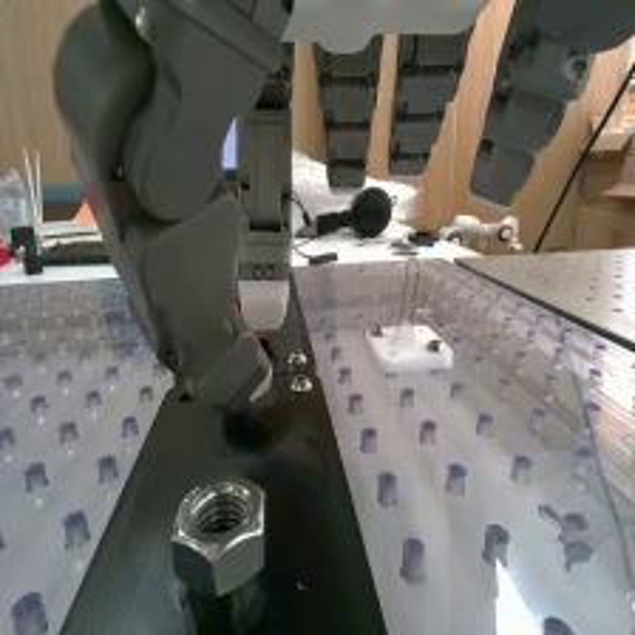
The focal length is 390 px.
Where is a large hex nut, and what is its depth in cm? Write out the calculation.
Location: (214, 548)
Edges: (171, 538), (262, 538)
Apparent span = 262 − 171 = 91 px
Physical span ≈ 1.8 cm
Distance from the camera = focal length × physical span ÷ apparent span = 390 × 1.8 ÷ 91 = 7.7 cm
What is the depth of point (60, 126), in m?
2.302
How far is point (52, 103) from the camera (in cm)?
227.5
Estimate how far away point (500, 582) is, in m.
0.097
